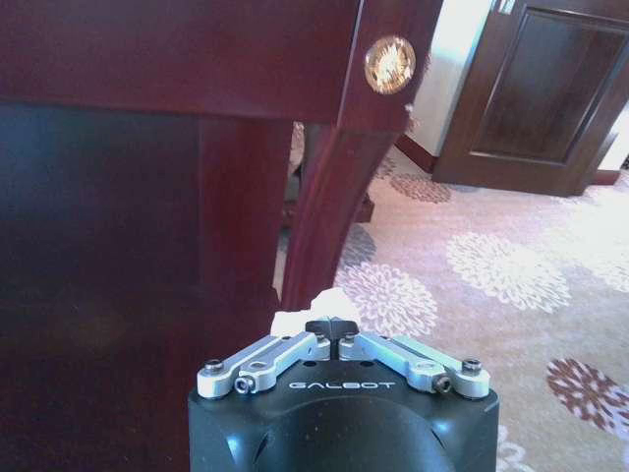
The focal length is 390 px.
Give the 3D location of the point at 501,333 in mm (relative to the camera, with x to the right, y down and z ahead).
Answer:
(555, 277, 1111)

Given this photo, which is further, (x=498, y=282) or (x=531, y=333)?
(x=498, y=282)

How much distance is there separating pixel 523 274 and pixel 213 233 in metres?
1.12

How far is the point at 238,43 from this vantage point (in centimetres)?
27.3

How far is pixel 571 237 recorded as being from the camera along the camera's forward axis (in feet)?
5.46

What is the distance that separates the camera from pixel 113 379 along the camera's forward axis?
732mm

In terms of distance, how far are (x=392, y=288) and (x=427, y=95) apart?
50.41 inches

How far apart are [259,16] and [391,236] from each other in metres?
1.25

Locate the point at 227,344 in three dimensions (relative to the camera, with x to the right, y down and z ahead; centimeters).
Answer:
(-18.3, 23.5, 85.2)

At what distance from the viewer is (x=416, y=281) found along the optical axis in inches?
49.30

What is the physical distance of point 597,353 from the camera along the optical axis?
3.623 feet

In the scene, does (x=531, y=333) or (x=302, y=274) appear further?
(x=531, y=333)

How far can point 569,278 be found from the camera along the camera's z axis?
4.588ft

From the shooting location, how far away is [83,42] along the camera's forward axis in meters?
0.25

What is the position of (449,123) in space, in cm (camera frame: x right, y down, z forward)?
(66.6, -55.1, 183.3)

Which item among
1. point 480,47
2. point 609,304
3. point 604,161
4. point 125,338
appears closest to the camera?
point 125,338

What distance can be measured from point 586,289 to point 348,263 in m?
0.87

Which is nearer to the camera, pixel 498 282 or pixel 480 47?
pixel 498 282

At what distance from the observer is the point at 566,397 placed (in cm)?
95.8

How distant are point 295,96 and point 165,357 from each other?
677mm

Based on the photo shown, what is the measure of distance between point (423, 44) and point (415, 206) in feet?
4.70

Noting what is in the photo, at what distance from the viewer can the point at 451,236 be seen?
1519mm

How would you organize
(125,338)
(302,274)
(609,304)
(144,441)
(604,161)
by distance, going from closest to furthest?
(302,274), (144,441), (125,338), (609,304), (604,161)
